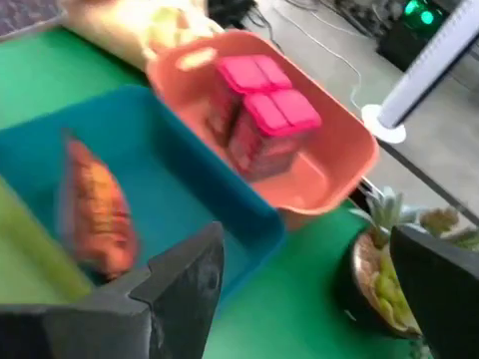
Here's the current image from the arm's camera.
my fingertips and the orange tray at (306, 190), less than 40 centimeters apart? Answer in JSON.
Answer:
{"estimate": true}
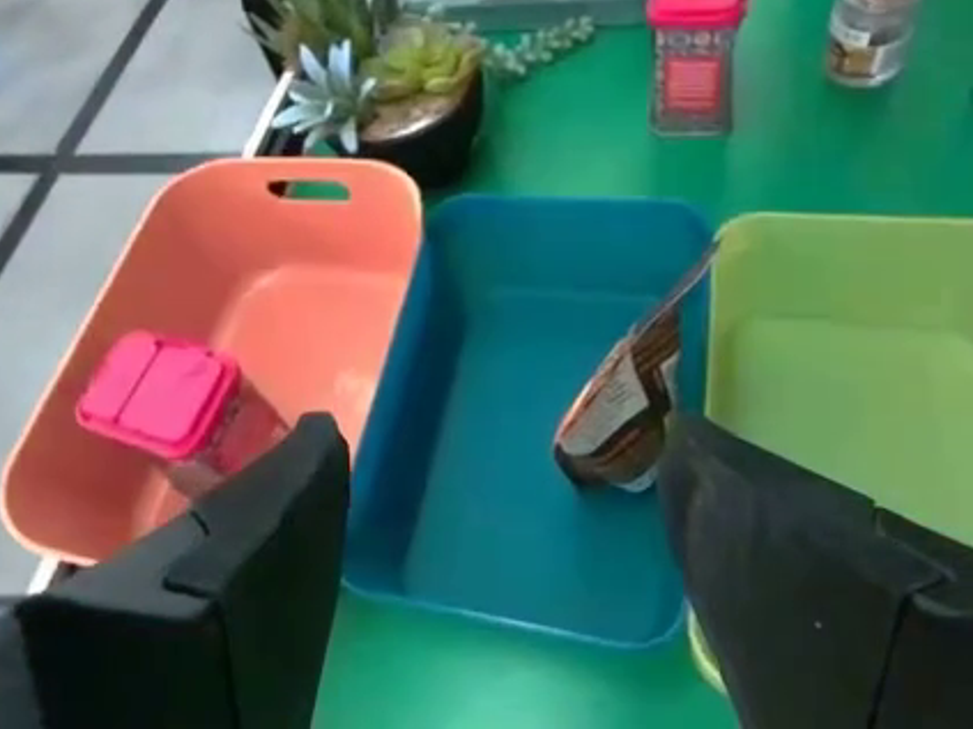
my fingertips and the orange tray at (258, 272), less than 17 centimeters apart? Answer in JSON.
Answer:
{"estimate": false}
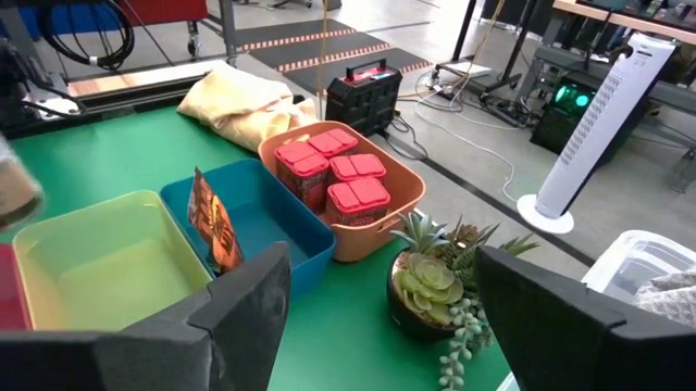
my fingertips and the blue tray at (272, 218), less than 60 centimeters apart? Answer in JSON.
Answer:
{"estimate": true}
